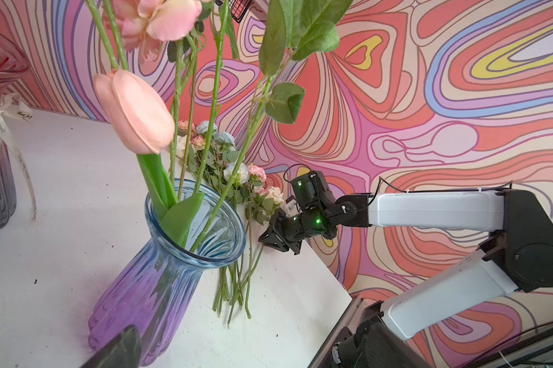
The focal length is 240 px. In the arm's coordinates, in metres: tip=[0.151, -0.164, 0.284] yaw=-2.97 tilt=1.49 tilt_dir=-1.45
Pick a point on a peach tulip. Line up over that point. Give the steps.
Peach tulip: pixel (134, 107)
Going straight down, the gripper lands: below the image
Offset right in the image ≈ -0.091 m
Offset up in the image ≈ 0.084 m
Image right, in the arm's axes = (cos(yaw), sin(yaw)) = (cos(-2.97), sin(-2.97)) = (-0.985, -0.171)
Image up, in the arm's axes = (-sin(yaw), cos(yaw)) = (0.171, -0.985)
Move = offset right × image right + offset up × image up = -0.091 × (-0.985, -0.171) + 0.084 × (0.171, -0.985) = (0.104, -0.067) m
Goal = tip + move = (0.151, -0.164) + (0.104, -0.067) = (0.255, -0.231) m
Distance to move = √(0.104² + (-0.067)²) = 0.124 m
Lined up to begin with (within 0.02 m)? 0.124 ≥ 0.02, so no
